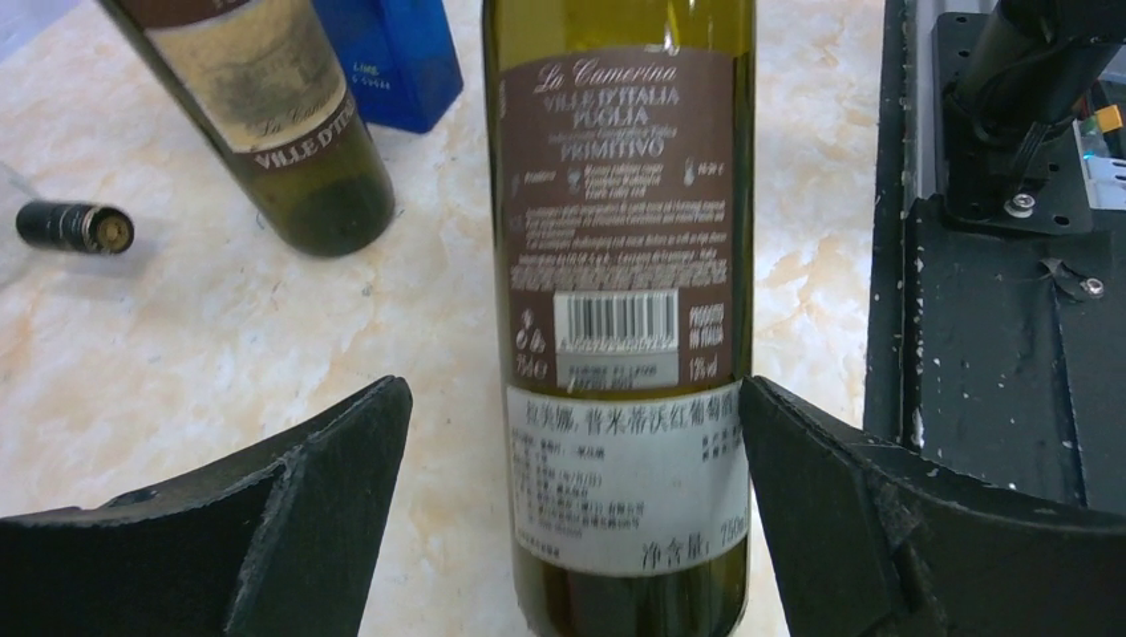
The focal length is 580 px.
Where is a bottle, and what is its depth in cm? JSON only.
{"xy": [619, 76], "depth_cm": 12.5}
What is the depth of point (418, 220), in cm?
34.9
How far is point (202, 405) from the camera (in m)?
0.29
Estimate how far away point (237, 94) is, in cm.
24.0
